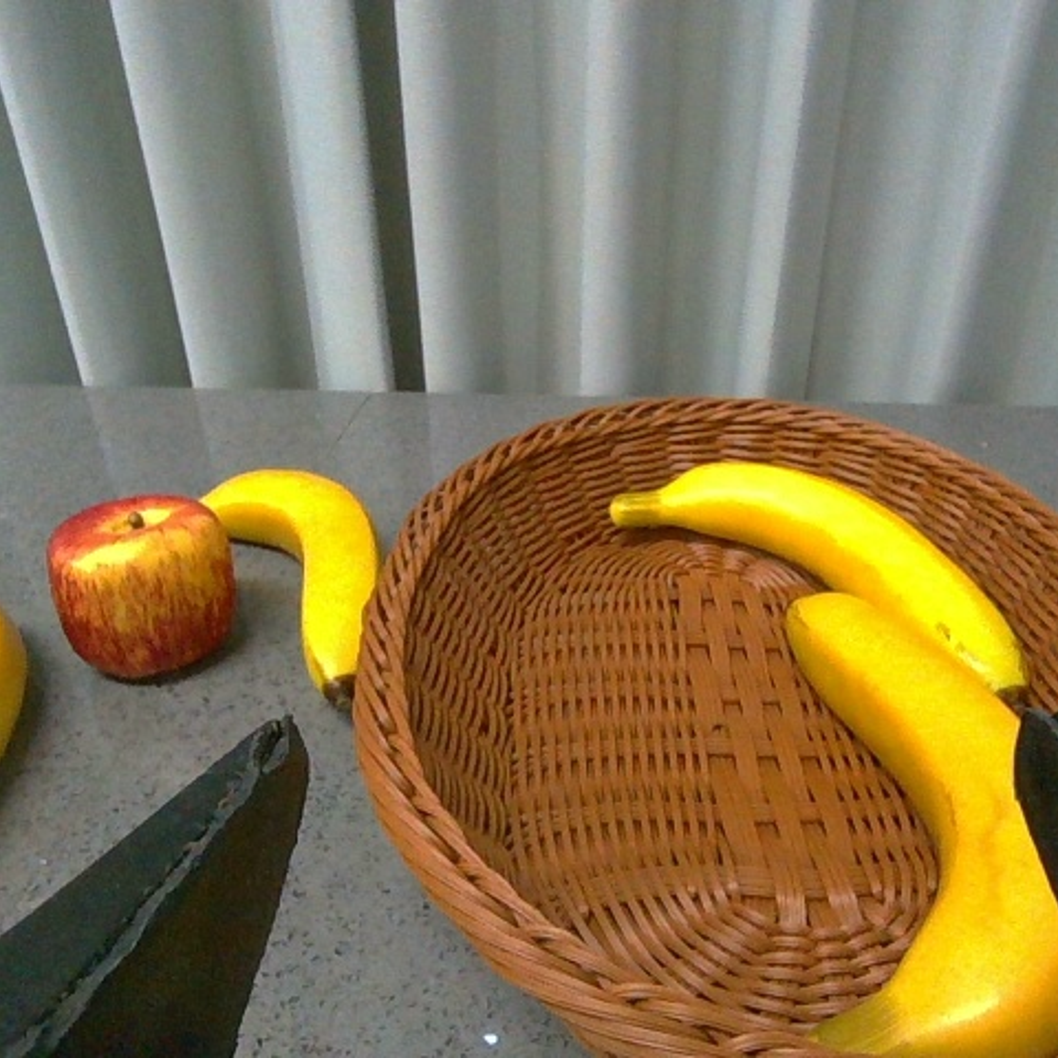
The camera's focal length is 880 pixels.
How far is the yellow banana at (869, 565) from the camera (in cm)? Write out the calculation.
Real size ≈ 15.8 cm
Endpoints: (674, 480), (1007, 626)
Size in pixels = sqrt((1007 - 674)^2 + (626 - 480)^2) = 364 px
Depth = focal length * real size / size in pixels = 880 * 15.8 / 364 = 38.2 cm
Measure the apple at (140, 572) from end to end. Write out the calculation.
Real size ≈ 7.6 cm
Endpoints: (130, 497), (156, 676)
Size in pixels = sqrt((156 - 130)^2 + (676 - 497)^2) = 181 px
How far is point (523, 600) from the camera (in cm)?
37.9
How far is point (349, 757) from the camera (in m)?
0.318
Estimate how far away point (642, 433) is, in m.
0.428
